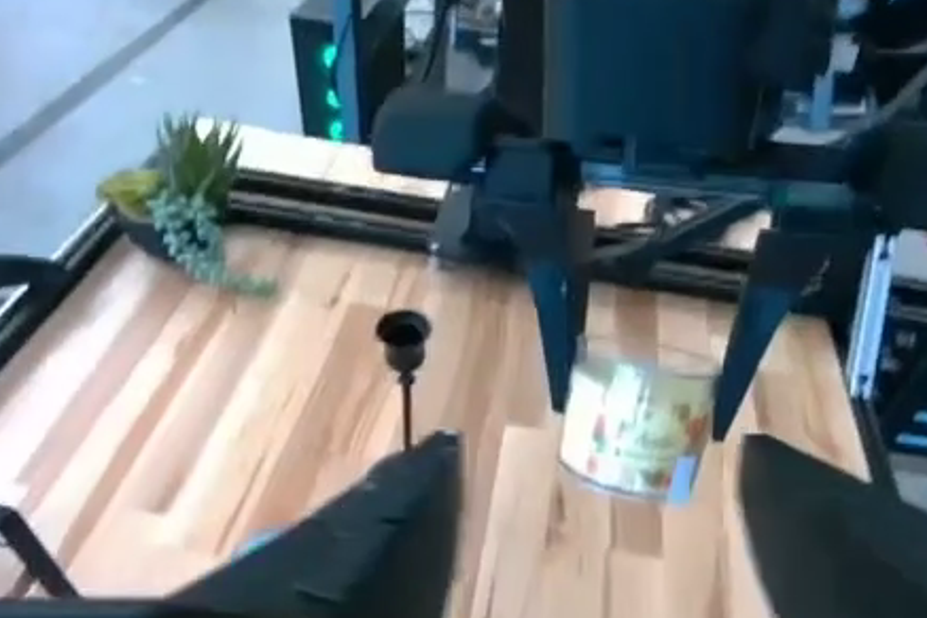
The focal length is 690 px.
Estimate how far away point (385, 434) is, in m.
0.562
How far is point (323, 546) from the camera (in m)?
0.069
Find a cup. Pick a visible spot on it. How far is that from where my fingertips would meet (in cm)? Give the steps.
Where the fingertips would meet: at (604, 477), depth ≈ 11.0 cm
Cup: at (637, 406), depth ≈ 21.4 cm
Ahead = object depth - fingertip depth = 21.4 - 11.0 = 10.4 cm
Right of the fingertips ≈ 2.0 cm
Down from the fingertips ≈ -0.4 cm
Total distance = sqrt(ahead^2 + right^2 + down^2) = sqrt(10.4^2 + 2.0^2 + (-0.4)^2) = 10.6 cm
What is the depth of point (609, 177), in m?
0.228
